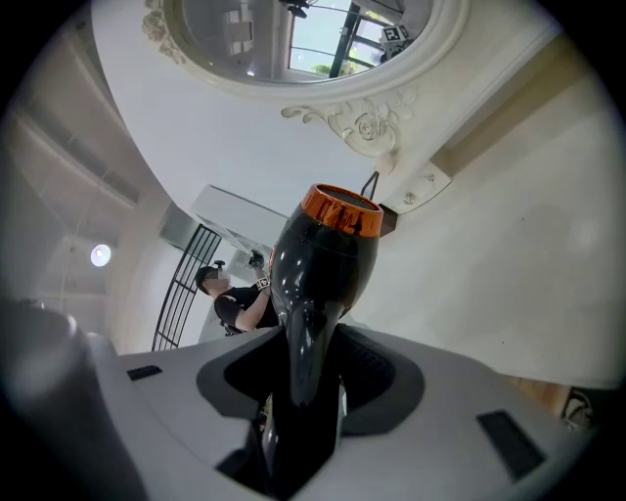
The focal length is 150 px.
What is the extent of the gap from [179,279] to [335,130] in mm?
4229

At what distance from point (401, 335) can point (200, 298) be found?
12.565 feet

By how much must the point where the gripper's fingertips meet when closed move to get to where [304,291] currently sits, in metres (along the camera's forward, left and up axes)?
(-0.006, -0.001, 0.028)

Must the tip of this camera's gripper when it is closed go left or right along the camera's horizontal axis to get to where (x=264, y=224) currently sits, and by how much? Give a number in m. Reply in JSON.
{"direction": "left", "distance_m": 0.329}

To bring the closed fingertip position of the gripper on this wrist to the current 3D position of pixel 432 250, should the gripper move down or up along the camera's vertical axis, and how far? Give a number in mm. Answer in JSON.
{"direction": "up", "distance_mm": 59}

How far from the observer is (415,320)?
0.201 metres

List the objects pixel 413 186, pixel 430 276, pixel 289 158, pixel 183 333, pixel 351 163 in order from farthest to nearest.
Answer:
pixel 183 333, pixel 289 158, pixel 351 163, pixel 413 186, pixel 430 276

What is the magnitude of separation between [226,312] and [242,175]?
84.1 centimetres

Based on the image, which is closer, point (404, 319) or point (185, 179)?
point (404, 319)

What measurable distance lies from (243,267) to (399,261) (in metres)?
3.425

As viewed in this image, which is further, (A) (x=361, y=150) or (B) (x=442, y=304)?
(A) (x=361, y=150)

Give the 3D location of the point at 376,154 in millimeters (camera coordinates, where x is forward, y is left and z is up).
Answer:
(325, -165, 261)

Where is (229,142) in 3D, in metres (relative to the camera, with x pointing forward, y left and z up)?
(0.503, 0.363, 0.489)

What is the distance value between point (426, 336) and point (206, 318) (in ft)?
12.695

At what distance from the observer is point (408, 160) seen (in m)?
0.240

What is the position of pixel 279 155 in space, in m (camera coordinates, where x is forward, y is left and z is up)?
(0.510, 0.131, 0.391)

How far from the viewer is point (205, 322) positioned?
2754 millimetres

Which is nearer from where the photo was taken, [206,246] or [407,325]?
[407,325]

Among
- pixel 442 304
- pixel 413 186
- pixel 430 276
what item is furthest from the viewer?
pixel 413 186

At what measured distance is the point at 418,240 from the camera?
271mm

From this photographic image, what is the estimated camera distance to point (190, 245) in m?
2.997

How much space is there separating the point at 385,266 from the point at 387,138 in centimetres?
31.8

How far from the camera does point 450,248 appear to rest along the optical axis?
7.29 inches

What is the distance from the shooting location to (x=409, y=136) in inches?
9.75

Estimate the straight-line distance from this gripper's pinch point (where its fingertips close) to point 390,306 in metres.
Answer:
0.245

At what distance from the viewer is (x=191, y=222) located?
326.7 cm

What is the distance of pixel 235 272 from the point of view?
3142 millimetres
